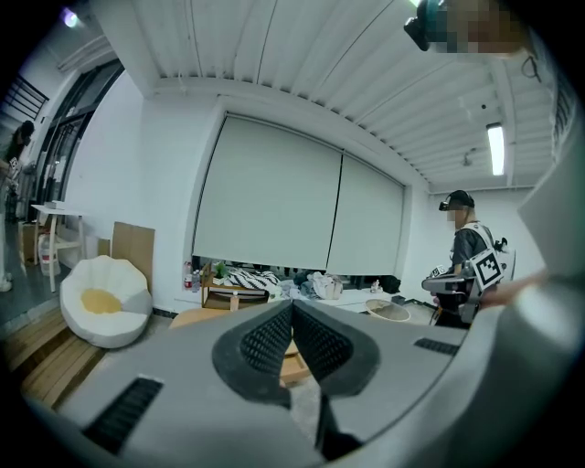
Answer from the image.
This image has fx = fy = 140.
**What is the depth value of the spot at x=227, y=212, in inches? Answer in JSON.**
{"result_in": 58}

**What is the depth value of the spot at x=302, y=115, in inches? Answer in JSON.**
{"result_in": 56}

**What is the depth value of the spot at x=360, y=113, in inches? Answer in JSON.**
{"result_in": 55}

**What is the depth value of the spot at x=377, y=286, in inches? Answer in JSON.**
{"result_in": 85}

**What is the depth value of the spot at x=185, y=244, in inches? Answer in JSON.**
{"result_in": 47}

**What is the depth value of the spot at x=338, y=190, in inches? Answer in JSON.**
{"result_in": 75}

